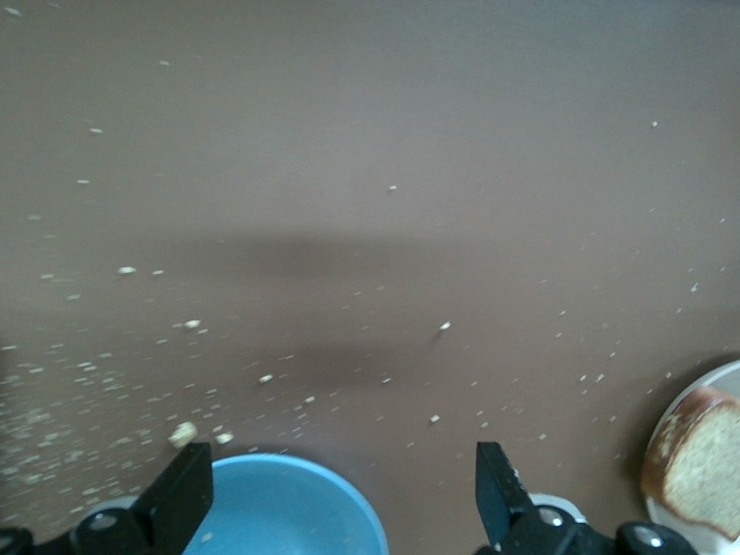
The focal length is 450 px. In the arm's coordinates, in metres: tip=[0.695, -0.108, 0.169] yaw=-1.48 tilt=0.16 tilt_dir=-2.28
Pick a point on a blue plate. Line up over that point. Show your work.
Blue plate: pixel (279, 503)
Where the gripper would land: (334, 319)
Gap right in the image ≈ -0.048 m
Gap up in the image ≈ -0.142 m
Image right, in the arm's axes = (cos(yaw), sin(yaw)) = (cos(-1.48), sin(-1.48)) = (0.091, -0.996)
Image up, in the arm's axes = (-sin(yaw), cos(yaw)) = (0.996, 0.091)
Move = gap right × image right + gap up × image up = -0.048 × (0.091, -0.996) + (-0.142) × (0.996, 0.091) = (-0.146, 0.035) m
Goal = tip + move = (0.695, -0.108) + (-0.146, 0.035) = (0.549, -0.073) m
Length of the move = √((-0.146)² + 0.035²) = 0.150 m
Lined up before moving (within 0.02 m)? 0.150 ≥ 0.02, so no
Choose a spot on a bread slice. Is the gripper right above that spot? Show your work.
Bread slice: pixel (692, 459)
Where the gripper would land: (334, 319)
Gap right in the image ≈ 0.269 m
Gap up in the image ≈ -0.112 m
Image right, in the arm's axes = (cos(yaw), sin(yaw)) = (cos(-1.48), sin(-1.48)) = (0.091, -0.996)
Image up, in the arm's axes = (-sin(yaw), cos(yaw)) = (0.996, 0.091)
Move = gap right × image right + gap up × image up = 0.269 × (0.091, -0.996) + (-0.112) × (0.996, 0.091) = (-0.087, -0.278) m
Goal = tip + move = (0.695, -0.108) + (-0.087, -0.278) = (0.608, -0.386) m
Length of the move = √((-0.087)² + (-0.278)²) = 0.291 m
Lined up (within 0.02 m)? 0.291 ≥ 0.02, so no
